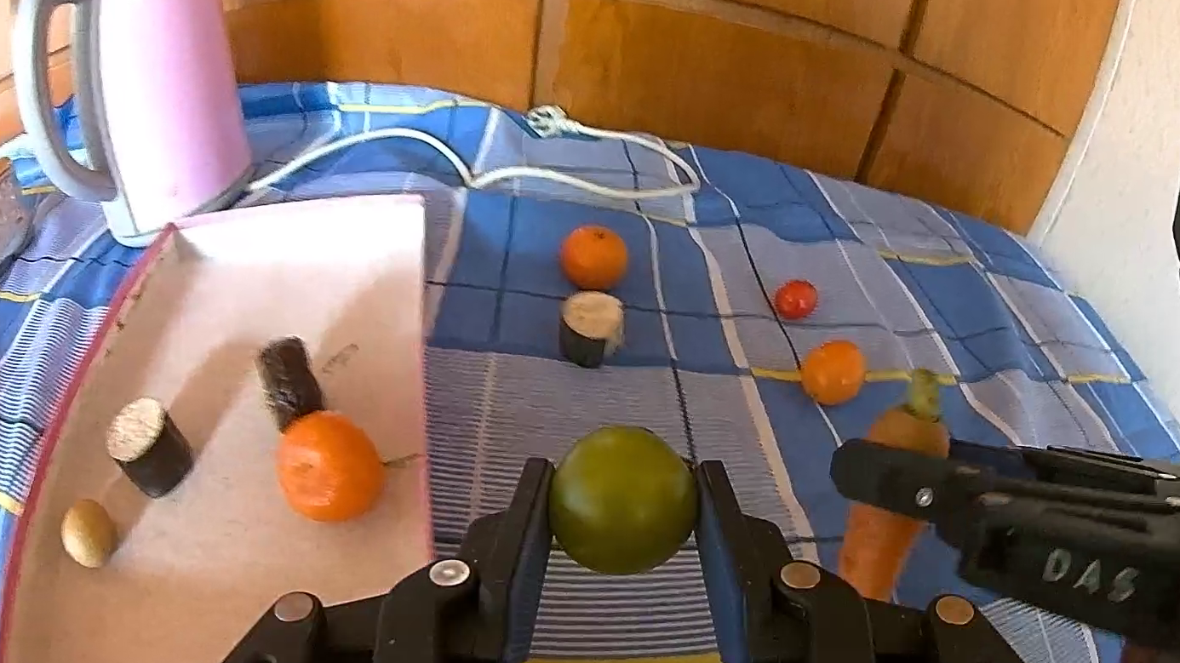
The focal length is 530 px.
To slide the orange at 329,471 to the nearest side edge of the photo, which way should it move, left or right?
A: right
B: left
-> B
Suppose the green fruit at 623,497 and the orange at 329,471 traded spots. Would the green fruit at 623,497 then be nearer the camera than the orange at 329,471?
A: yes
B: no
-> B
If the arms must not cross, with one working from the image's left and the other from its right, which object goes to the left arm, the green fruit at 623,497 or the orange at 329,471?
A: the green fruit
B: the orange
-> B
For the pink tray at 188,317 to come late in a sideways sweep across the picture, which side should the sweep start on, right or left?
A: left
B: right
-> B
